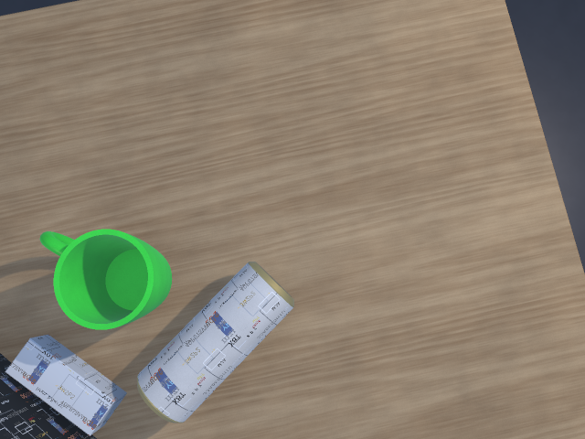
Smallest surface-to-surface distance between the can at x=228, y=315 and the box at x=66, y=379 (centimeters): 2.3
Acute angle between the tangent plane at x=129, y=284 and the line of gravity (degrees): 90
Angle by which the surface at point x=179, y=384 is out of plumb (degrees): 82
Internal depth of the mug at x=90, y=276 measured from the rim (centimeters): 7.4
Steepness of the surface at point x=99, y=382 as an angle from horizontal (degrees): 90
